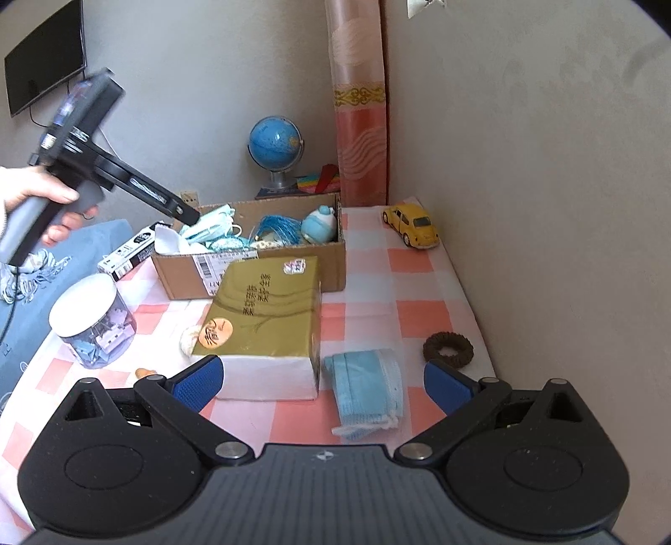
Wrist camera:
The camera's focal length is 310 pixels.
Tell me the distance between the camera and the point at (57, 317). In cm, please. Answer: Approx. 25.4 cm.
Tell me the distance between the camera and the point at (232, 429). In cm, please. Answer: Approx. 23.0 cm.
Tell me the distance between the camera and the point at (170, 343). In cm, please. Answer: Approx. 31.2 cm.
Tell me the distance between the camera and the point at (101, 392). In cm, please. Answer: Approx. 6.4 cm.
